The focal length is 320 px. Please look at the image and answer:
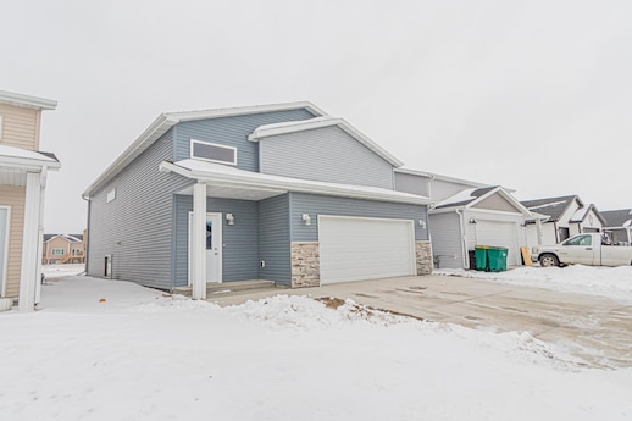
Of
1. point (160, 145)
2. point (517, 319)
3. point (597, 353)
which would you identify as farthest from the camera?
point (160, 145)

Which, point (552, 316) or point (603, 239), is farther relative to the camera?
point (603, 239)

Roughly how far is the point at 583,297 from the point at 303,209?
7.65 metres

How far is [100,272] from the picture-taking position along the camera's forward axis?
1493 cm

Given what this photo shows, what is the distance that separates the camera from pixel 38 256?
6289 millimetres

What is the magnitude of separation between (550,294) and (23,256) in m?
12.1

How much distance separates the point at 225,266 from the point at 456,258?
11.0 m

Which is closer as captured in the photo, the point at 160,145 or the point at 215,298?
the point at 215,298

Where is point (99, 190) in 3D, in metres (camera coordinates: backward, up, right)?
(-15.73, 1.00, -11.00)

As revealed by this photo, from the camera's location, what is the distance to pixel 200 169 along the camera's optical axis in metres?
8.37

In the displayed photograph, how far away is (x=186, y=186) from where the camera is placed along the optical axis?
847 cm

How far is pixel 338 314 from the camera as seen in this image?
569 cm

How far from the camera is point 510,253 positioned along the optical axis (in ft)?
55.7

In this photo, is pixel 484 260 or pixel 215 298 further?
pixel 484 260

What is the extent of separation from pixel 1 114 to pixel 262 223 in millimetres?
7156

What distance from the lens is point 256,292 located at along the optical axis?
8.73 metres

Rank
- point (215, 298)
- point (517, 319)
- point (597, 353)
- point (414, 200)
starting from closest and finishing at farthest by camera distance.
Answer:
point (597, 353) < point (517, 319) < point (215, 298) < point (414, 200)

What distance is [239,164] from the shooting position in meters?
10.8

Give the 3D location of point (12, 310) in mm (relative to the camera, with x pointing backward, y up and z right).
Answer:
(-6070, -1958, -5960)

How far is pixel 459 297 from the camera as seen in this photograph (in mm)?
7965

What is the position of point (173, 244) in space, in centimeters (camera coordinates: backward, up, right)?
(-900, -98, -411)

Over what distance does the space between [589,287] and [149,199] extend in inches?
538

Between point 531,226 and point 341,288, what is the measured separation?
15667 mm
